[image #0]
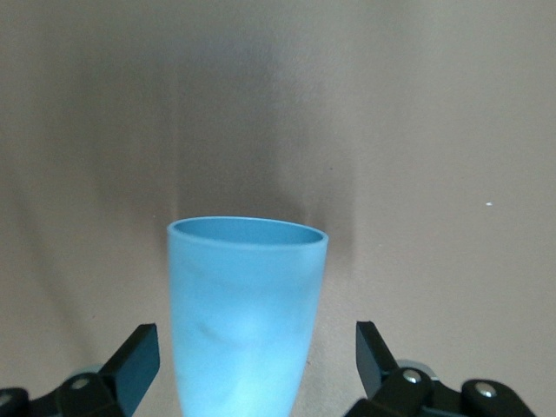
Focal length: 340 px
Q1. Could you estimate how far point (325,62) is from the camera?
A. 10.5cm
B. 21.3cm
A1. B

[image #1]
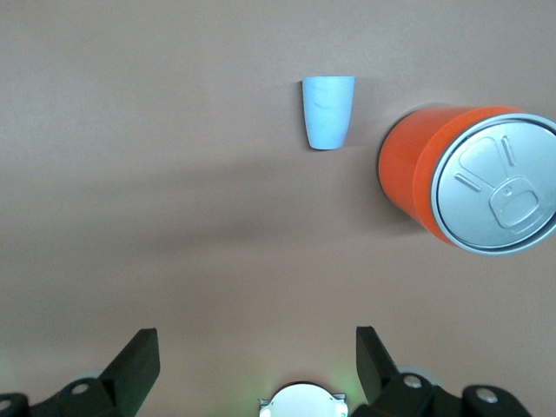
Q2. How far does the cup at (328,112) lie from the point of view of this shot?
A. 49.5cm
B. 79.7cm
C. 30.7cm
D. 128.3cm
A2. A

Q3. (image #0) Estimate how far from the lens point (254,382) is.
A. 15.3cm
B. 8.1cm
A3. A

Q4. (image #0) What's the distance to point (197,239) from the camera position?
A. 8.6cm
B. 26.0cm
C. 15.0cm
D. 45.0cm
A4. C

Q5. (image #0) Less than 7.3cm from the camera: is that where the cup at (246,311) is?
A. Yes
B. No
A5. B

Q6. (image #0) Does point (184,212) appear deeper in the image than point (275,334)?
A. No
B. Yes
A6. B

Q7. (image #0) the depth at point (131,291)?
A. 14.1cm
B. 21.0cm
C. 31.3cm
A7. B

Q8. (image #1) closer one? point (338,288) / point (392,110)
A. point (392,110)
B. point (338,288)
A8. A

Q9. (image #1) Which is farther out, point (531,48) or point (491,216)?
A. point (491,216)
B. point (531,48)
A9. B

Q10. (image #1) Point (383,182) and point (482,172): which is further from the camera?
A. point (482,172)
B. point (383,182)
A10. B

